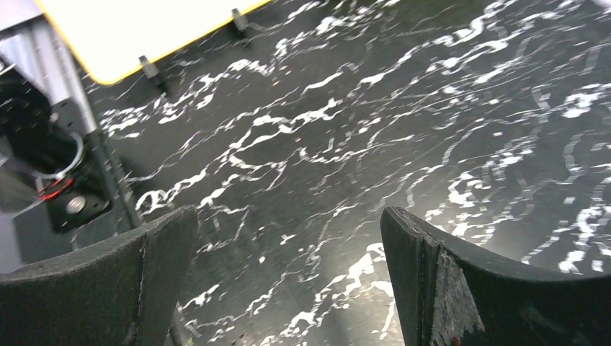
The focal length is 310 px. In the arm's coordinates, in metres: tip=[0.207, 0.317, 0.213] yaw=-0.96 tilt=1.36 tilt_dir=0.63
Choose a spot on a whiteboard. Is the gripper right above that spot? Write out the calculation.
Whiteboard: at (113, 32)
Going straight down, the gripper lands at: (311, 280)
Error right in the picture ≈ -0.254 m
Error up in the picture ≈ 0.312 m
Picture right, in the arm's axes = (cos(yaw), sin(yaw)) = (cos(-0.96), sin(-0.96)) = (0.574, -0.819)
Picture up, in the arm's axes = (-sin(yaw), cos(yaw)) = (0.819, 0.574)
Move = error right × picture right + error up × picture up = -0.254 × (0.574, -0.819) + 0.312 × (0.819, 0.574) = (0.110, 0.387) m
Goal = tip + move = (0.207, 0.317) + (0.110, 0.387) = (0.317, 0.704) m
Length of the move = √(0.110² + 0.387²) = 0.402 m
Lined up (within 0.02 m)? 0.402 ≥ 0.02, so no
